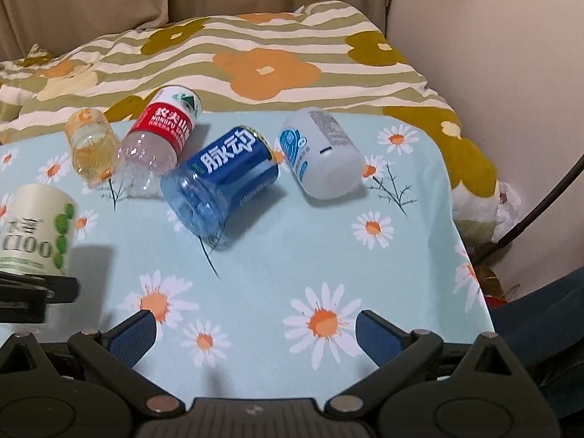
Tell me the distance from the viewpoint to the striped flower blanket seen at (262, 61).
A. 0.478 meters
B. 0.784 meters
B
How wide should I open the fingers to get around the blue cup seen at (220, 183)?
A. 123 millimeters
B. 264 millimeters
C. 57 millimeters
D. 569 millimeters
C
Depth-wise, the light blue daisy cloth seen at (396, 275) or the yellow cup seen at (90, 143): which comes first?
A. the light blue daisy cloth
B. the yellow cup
A
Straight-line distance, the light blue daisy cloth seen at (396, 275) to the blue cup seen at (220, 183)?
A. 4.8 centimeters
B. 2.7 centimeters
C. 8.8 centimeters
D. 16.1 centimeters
D
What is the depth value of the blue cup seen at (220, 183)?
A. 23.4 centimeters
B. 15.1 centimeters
A
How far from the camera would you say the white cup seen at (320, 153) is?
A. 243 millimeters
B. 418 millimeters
A
